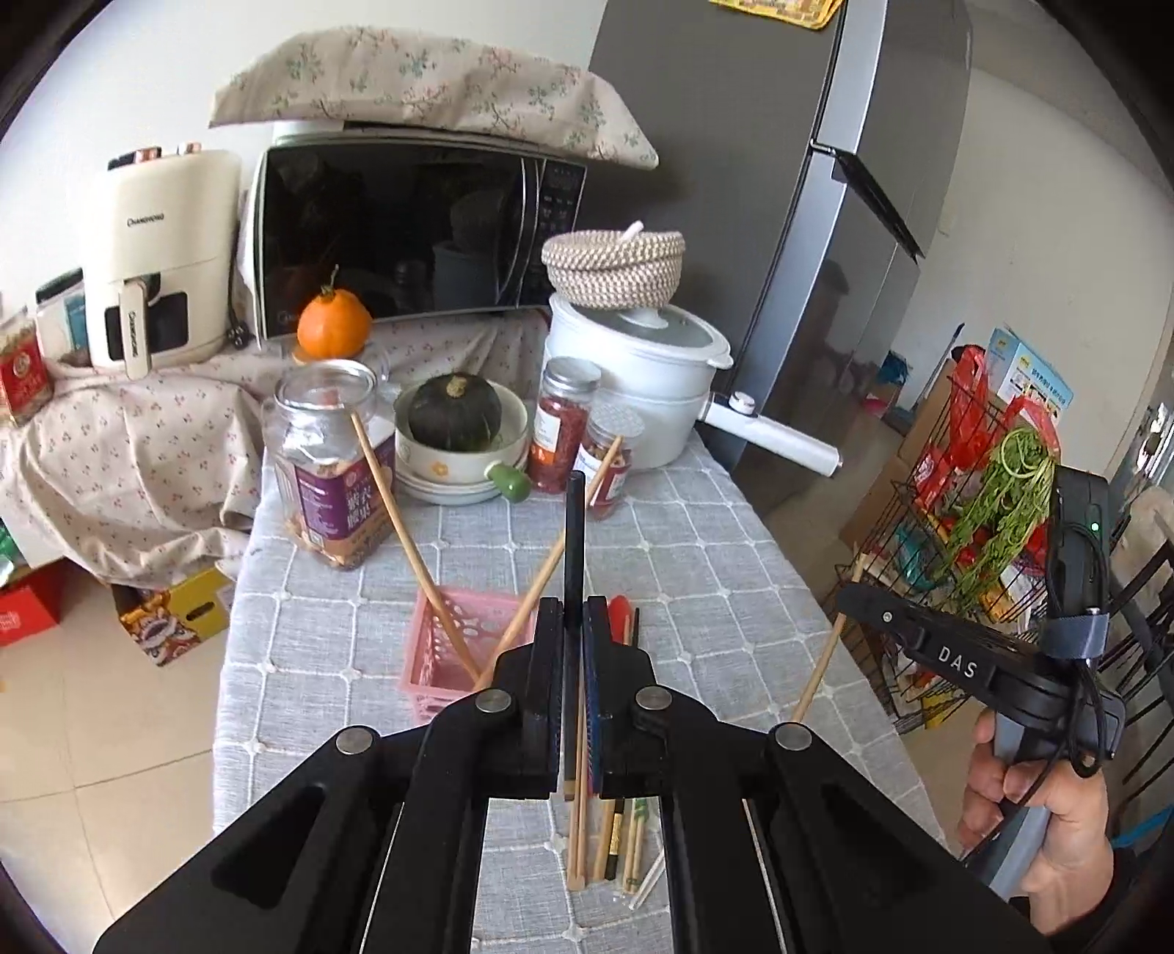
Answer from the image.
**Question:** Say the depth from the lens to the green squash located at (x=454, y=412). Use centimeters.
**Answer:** I'd estimate 44.3 cm.

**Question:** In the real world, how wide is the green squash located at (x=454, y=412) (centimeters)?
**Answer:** Maybe 9.9 cm.

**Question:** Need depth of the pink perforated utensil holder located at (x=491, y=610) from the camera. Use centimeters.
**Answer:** Somewhere near 29.0 cm.

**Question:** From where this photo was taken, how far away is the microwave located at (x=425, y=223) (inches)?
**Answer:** Depth: 19.1 in.

